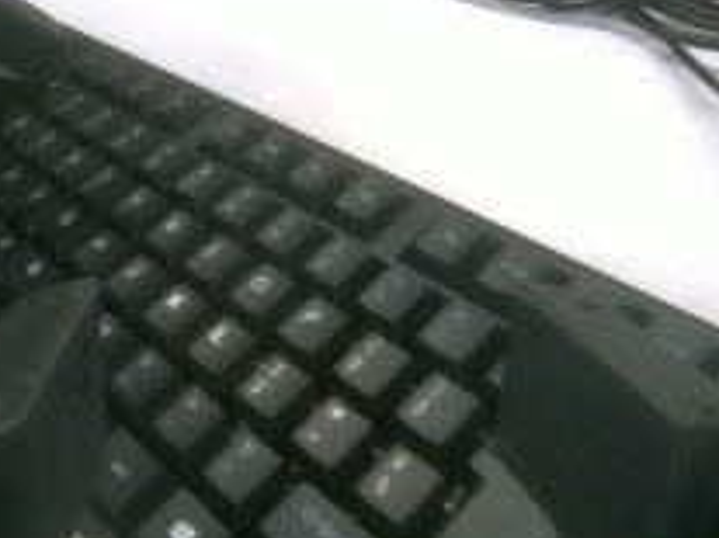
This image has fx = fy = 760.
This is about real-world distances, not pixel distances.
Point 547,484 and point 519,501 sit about 6.4 centimetres from each other.
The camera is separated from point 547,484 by 9.4 centimetres.
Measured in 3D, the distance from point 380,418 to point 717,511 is 10.2 centimetres.
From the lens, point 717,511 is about 7.5 centimetres away.
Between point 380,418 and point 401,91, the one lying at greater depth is point 401,91.
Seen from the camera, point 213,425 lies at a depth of 17.3 centimetres.
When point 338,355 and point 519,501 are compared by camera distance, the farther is point 338,355.
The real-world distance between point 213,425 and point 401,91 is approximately 15.8 centimetres.
